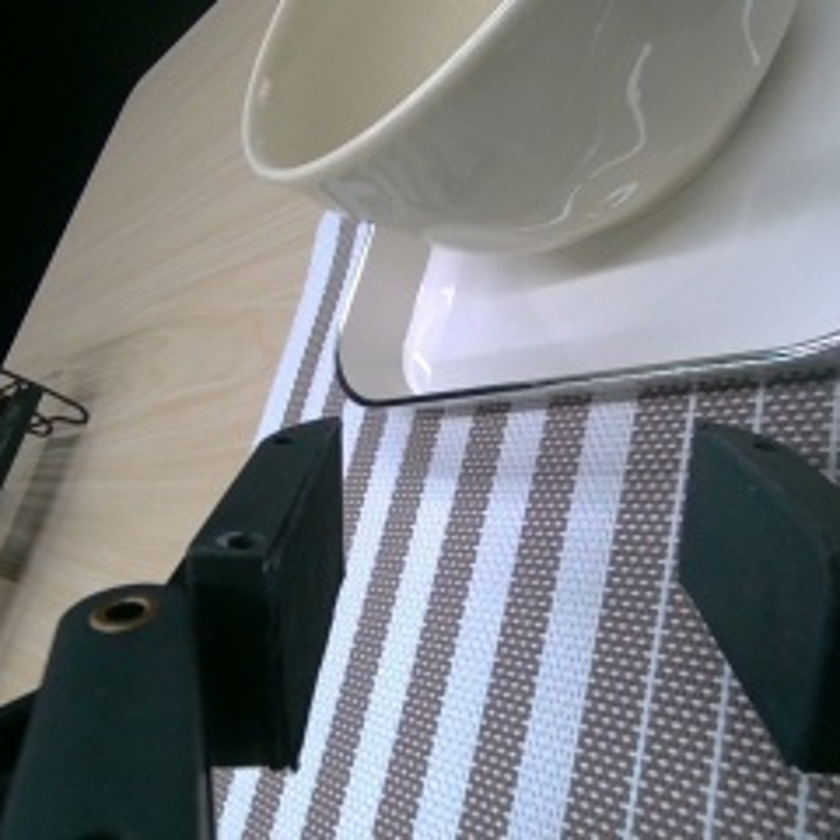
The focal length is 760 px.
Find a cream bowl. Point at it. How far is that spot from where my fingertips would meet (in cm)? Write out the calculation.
Where the fingertips would meet: at (500, 464), depth ≈ 11.2 cm
Cream bowl: at (488, 124), depth ≈ 11.4 cm
Forward = object depth − fingertip depth = 11.4 − 11.2 = 0.2 cm
Right of the fingertips ≈ -0.2 cm
Down from the fingertips ≈ -5.1 cm
Straight-line distance = √(forward² + right² + down²) = √(0.2² + (-0.2)² + (-5.1)²) = 5.1 cm
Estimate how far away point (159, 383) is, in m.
0.351
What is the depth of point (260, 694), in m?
0.073
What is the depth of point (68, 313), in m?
0.556
